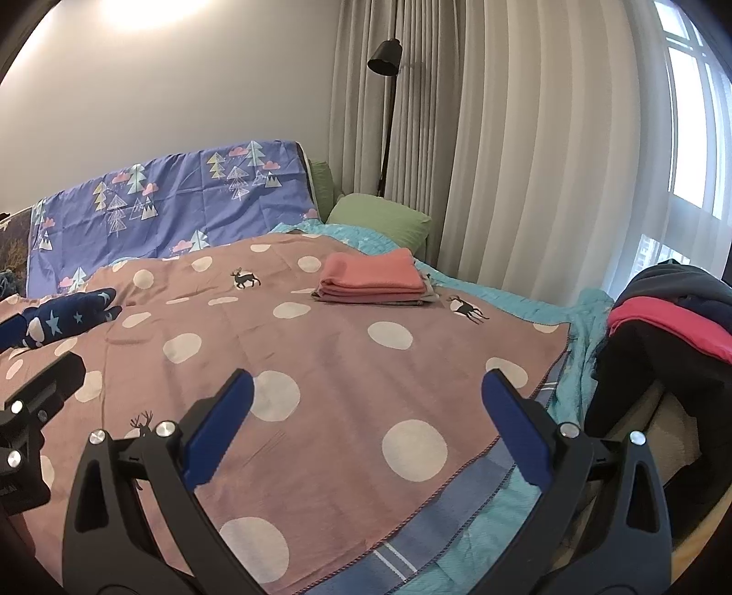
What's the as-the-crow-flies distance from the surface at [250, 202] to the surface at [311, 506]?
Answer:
Around 120.5 cm
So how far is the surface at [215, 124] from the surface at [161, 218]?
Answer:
Around 58.0 cm
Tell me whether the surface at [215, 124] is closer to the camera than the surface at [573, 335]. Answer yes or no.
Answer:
No
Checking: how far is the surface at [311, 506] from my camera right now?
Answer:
Around 20.2 cm
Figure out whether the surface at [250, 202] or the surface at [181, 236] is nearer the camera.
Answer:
The surface at [181, 236]
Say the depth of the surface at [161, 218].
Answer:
Around 93.5 cm
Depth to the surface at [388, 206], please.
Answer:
Around 109.8 cm
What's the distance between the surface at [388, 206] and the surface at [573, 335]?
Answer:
Around 86.9 cm
